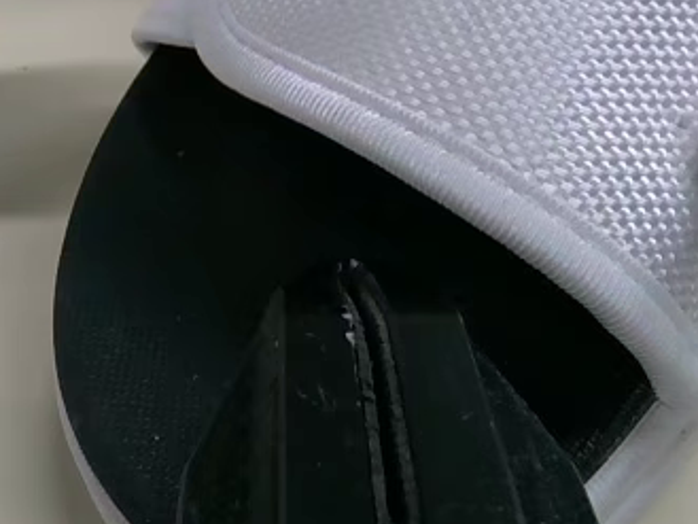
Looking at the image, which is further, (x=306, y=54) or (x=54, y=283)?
(x=54, y=283)

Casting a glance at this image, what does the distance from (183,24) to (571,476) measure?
0.093m

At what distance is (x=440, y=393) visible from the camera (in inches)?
2.60

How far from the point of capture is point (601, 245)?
0.268ft

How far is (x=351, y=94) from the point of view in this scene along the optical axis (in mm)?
88

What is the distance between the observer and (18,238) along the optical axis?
0.130 metres

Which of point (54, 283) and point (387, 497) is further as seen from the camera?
point (54, 283)

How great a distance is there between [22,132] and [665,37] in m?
0.113

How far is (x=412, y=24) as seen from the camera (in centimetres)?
9.0

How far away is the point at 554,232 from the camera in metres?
0.081

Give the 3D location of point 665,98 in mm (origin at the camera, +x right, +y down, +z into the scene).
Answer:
(31, -16, 86)

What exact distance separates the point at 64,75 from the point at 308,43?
3.36 inches

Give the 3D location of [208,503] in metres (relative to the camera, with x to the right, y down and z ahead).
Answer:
(-0.010, 0.018, 0.062)

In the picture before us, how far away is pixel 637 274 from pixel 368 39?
0.121ft

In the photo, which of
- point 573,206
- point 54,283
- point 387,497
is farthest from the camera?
point 54,283

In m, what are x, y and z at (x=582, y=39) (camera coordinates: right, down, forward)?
(0.024, -0.023, 0.086)

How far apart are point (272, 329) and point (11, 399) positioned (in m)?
0.058

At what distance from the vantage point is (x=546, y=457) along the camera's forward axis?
68 mm

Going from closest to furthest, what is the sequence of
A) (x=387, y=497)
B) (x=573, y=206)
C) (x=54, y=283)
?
(x=387, y=497)
(x=573, y=206)
(x=54, y=283)

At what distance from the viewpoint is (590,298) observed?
0.275ft

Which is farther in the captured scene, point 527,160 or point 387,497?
point 527,160

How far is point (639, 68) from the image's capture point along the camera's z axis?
86mm
